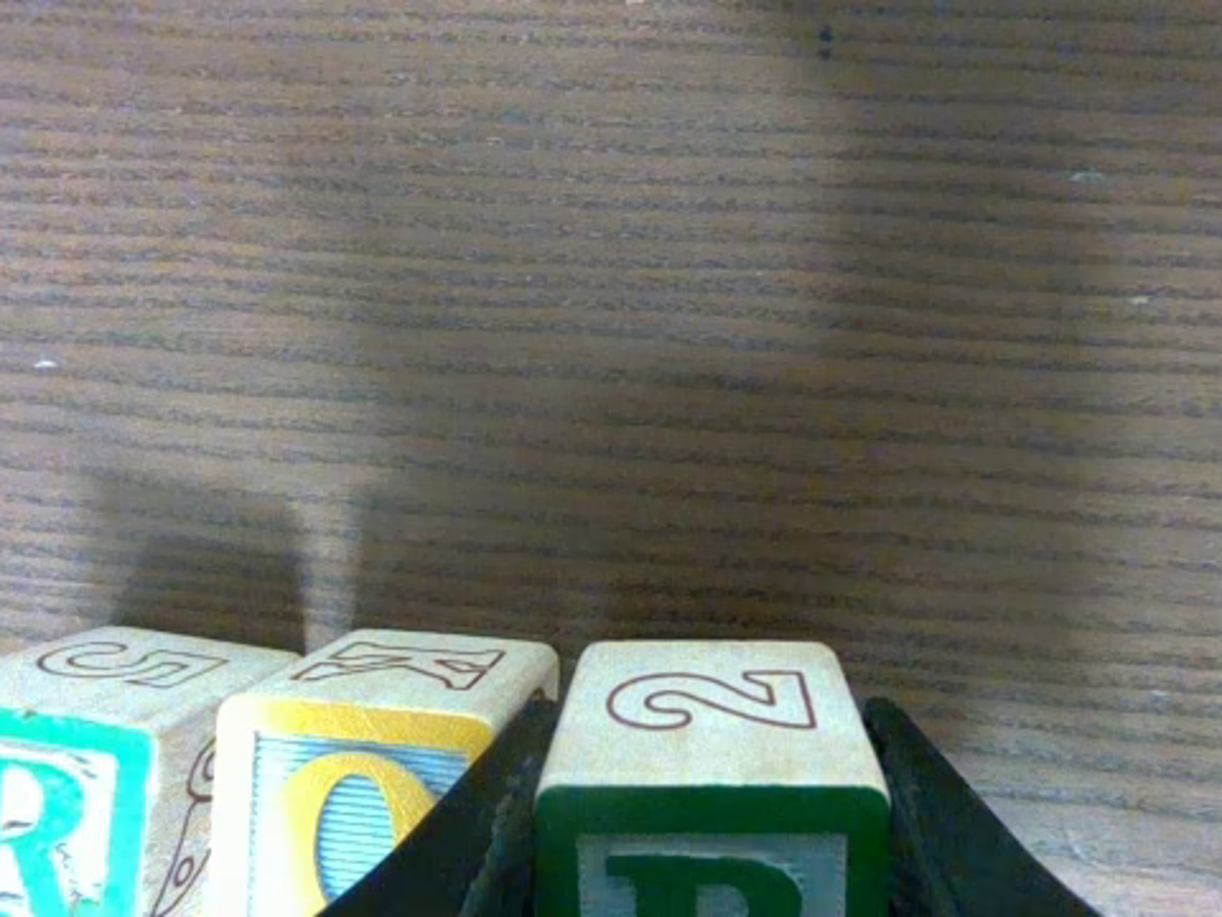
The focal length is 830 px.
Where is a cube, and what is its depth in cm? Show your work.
Location: (709, 790)
Endpoints: (543, 779), (882, 779)
Size in the image = 882 - 543 = 339 px
Real size ~ 2.9 cm
Distance = focal length * real size / size in the image = 830 * 2.9 / 339 = 7.1 cm
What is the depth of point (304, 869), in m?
0.09
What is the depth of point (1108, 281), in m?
0.11
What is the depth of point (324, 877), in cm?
8.6
